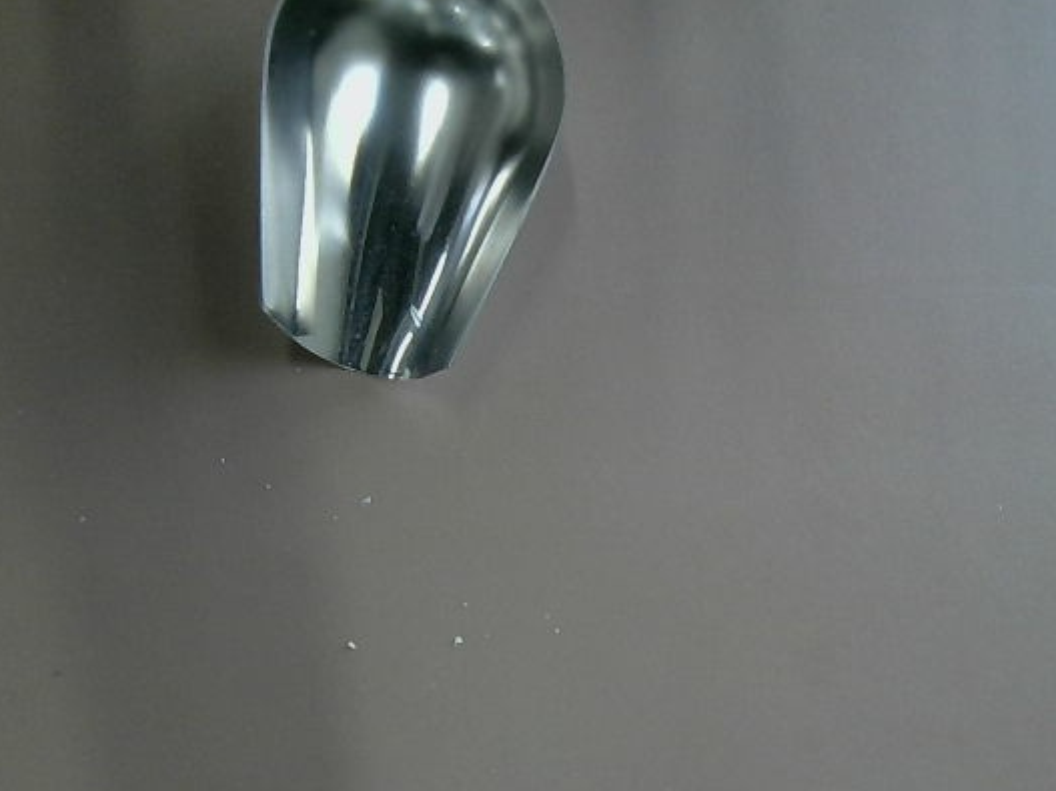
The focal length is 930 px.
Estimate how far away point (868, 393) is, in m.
0.364
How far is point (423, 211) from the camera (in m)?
0.320
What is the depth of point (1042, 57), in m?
0.362
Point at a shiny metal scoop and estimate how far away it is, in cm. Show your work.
Position in the image: (411, 105)
Endpoints: (263, 186), (536, 186)
Apparent size = 536 - 263 = 273 px
Real size: about 9.0 cm
Distance = focal length * real size / apparent size = 930 * 9.0 / 273 = 30.7 cm
